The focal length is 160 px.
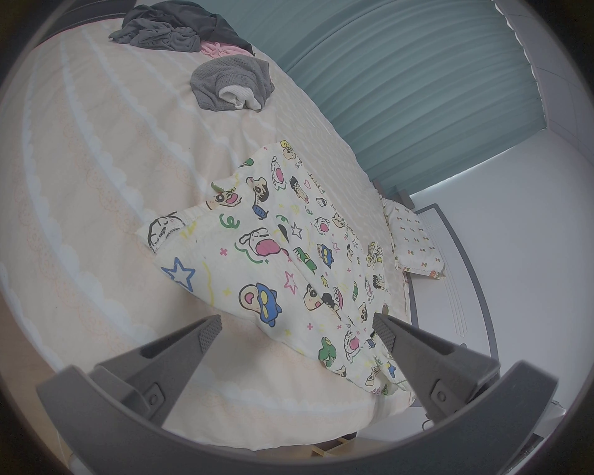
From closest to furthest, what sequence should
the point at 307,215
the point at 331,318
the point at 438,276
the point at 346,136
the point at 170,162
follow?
1. the point at 170,162
2. the point at 331,318
3. the point at 307,215
4. the point at 438,276
5. the point at 346,136

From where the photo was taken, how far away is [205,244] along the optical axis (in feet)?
0.422

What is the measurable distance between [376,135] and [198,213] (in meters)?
1.635

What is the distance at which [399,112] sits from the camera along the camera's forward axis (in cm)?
102.2

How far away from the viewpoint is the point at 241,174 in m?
0.202

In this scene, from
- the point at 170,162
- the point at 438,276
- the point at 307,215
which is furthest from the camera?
the point at 438,276

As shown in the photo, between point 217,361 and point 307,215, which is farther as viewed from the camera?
point 307,215

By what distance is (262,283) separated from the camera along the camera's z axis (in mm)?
165

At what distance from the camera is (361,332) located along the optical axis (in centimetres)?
26.2

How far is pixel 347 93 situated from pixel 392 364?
5.497 ft

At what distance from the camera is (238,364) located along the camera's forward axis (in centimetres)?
12.2

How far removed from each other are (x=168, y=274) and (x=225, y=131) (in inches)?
9.09

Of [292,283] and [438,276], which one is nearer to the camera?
[292,283]

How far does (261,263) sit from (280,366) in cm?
11.9

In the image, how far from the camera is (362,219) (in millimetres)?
575

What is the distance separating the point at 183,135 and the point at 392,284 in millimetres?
753

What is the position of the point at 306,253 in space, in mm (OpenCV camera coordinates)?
(15, 25, 254)

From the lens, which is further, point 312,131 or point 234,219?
point 312,131

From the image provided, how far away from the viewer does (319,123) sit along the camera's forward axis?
765 millimetres

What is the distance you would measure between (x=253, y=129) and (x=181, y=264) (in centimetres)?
28.8

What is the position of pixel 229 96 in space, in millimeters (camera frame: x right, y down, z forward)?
(-120, -254, 221)

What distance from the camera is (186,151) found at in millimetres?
159

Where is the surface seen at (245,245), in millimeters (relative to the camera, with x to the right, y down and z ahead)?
(-53, 8, 163)
